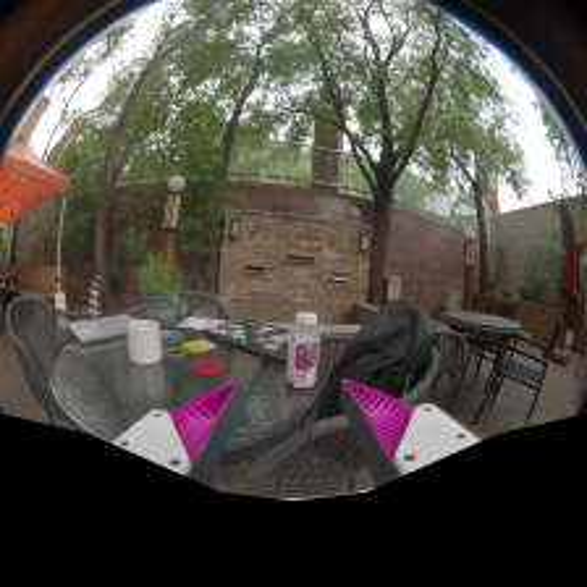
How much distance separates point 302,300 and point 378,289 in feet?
4.55

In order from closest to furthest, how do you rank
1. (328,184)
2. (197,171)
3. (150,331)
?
(150,331)
(197,171)
(328,184)

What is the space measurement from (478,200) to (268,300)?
5.23 meters

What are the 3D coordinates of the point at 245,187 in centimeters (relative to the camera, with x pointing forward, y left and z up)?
(326.7, 78.2, 164.2)

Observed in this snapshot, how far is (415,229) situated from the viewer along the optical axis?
3.94m

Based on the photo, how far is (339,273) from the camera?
151.56 inches

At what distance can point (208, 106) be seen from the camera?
243.8 centimetres

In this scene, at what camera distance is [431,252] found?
4.11 metres

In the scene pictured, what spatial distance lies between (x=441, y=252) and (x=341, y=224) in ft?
8.03

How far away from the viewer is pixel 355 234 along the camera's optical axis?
149.60 inches

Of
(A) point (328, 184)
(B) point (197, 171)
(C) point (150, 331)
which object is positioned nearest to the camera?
(C) point (150, 331)

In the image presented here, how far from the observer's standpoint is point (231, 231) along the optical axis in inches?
130.85

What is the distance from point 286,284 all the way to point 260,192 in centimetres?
153.1

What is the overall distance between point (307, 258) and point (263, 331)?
2979mm

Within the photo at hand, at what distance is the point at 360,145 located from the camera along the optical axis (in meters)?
3.23

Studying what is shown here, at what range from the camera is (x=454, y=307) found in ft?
14.31

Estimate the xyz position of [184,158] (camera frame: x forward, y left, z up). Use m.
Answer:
(2.570, 1.574, 1.909)

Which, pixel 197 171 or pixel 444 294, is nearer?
pixel 197 171

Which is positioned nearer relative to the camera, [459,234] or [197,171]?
[197,171]

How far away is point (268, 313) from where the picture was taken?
11.890ft

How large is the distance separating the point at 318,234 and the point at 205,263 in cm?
183.0

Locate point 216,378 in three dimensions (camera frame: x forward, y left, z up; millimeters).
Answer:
(459, 173, -190)

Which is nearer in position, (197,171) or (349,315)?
(197,171)
